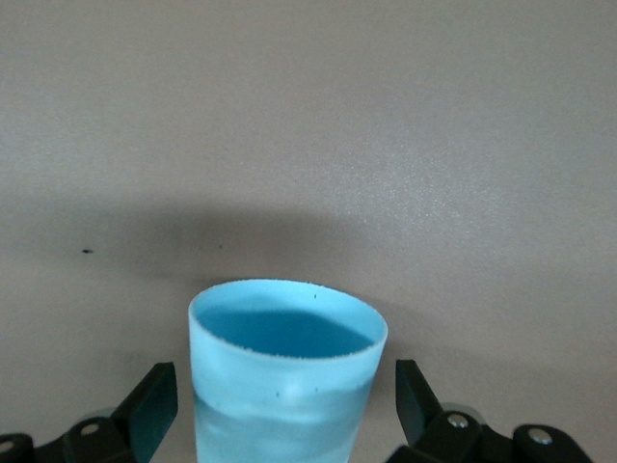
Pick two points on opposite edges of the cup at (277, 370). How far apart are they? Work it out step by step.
Physical span: about 6.7 cm
Edges: (191, 370), (376, 370)
Apparent span = 376 - 191 = 185 px
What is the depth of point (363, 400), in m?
0.14
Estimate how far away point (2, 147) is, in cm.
17.2
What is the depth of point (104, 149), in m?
0.17
